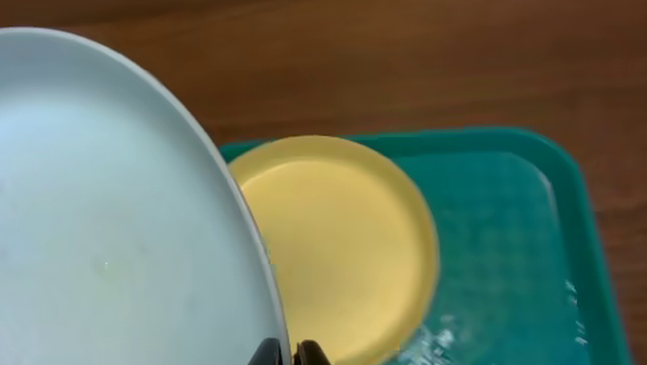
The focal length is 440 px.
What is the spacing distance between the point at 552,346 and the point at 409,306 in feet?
0.291

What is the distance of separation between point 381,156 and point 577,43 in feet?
0.644

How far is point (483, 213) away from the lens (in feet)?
1.059

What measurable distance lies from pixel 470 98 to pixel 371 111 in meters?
0.079

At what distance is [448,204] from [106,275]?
26.0 centimetres

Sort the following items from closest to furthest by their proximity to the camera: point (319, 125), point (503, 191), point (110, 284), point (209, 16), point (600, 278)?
point (110, 284) < point (600, 278) < point (503, 191) < point (319, 125) < point (209, 16)

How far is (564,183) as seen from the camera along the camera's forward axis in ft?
1.041

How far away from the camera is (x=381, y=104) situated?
37.9cm

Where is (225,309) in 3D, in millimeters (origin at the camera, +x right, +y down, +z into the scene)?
(-25, 32, 109)

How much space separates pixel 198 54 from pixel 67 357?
37.1cm

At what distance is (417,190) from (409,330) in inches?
3.76

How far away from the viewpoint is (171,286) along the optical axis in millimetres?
114

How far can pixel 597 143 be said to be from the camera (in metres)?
0.336

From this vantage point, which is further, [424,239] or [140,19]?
[140,19]

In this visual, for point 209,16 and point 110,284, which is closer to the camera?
point 110,284

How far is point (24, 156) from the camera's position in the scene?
0.130m

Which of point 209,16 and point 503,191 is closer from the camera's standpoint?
point 503,191

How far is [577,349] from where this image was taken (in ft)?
0.902

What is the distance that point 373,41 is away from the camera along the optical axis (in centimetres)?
41.3

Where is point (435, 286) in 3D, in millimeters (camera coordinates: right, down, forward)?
(76, 71, 303)

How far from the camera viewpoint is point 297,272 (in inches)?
12.47

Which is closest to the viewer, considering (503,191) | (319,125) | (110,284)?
(110,284)

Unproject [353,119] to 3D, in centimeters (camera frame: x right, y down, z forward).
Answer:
(2.4, -5.3, 37.6)
